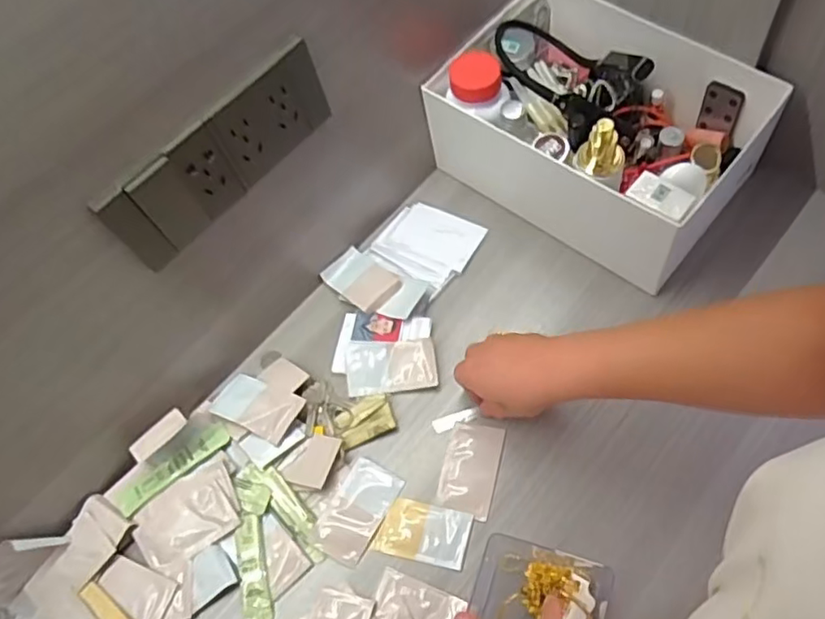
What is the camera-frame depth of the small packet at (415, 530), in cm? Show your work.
Edges: (381, 523), (468, 545)
Physical span across the view ~ 7.9 cm
Span in the image = sqrt((468 - 381)**2 + (545 - 523)**2) = 90 px
Focal length ~ 610 px
Depth = focal length * physical span / span in the image = 610 * 7.9 / 90 = 53.5 cm
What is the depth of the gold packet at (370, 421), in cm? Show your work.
Edges: (337, 432), (393, 410)
Physical span across the view ~ 5.7 cm
Span in the image = sqrt((393 - 337)**2 + (432 - 410)**2) = 60 px
Depth = focal length * physical span / span in the image = 610 * 5.7 / 60 = 58.0 cm
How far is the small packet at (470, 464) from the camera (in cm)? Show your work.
Edges: (481, 418), (460, 512)
Physical span across the view ~ 8.8 cm
Span in the image = sqrt((481 - 460)**2 + (512 - 418)**2) = 96 px
Depth = focal length * physical span / span in the image = 610 * 8.8 / 96 = 55.9 cm
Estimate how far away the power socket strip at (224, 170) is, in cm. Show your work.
Edges: (120, 243), (321, 81)
Physical span across the view ~ 19.3 cm
Span in the image = sqrt((321 - 120)**2 + (243 - 81)**2) = 258 px
Depth = focal length * physical span / span in the image = 610 * 19.3 / 258 = 45.6 cm
